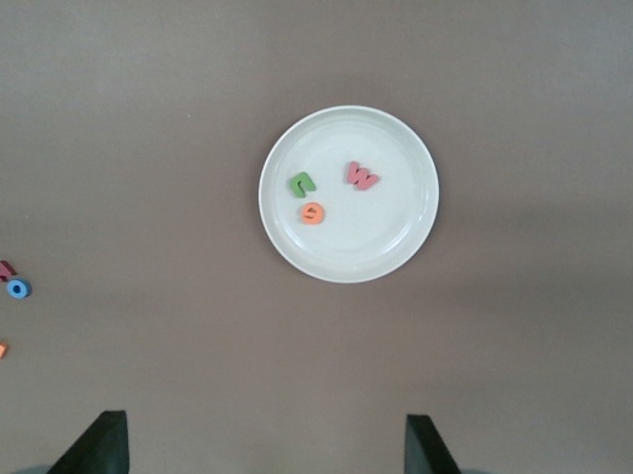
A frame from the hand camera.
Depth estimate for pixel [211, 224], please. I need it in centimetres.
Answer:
56.3 cm
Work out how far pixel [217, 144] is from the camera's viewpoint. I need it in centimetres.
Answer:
53.7 cm
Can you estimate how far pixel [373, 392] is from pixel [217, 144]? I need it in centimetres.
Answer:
37.2 cm
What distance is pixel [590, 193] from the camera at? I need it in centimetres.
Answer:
54.2 cm
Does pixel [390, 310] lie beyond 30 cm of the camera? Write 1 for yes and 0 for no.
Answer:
1
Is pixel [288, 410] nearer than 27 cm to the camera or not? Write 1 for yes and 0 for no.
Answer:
0
